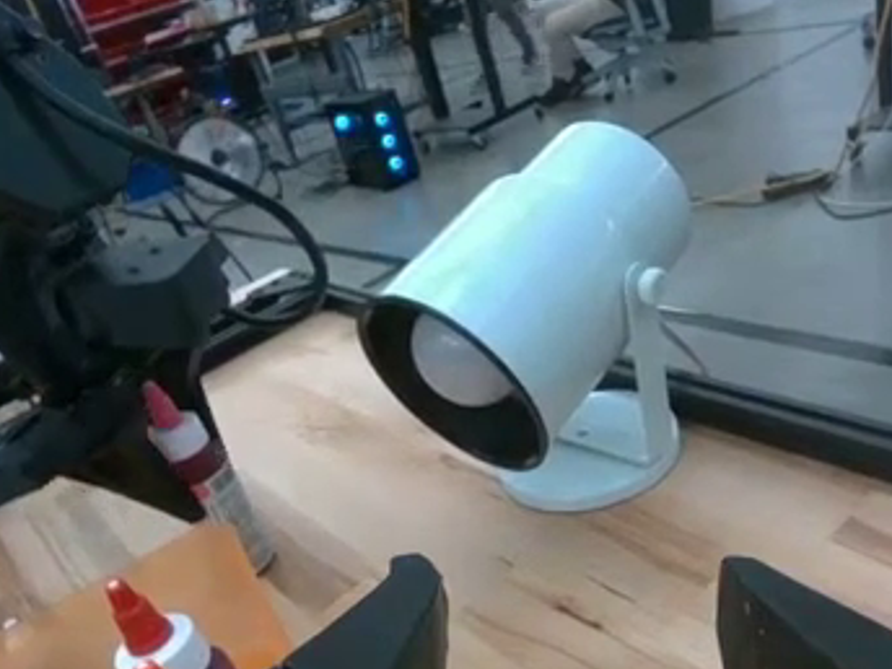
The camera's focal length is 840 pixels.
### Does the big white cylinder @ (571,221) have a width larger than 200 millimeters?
Nope

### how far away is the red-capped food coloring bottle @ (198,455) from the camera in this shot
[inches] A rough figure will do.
Looks like 17 inches.

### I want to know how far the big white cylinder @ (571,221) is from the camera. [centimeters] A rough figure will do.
Roughly 38 centimeters from the viewpoint.

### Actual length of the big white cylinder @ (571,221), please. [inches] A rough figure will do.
It's about 7 inches long.

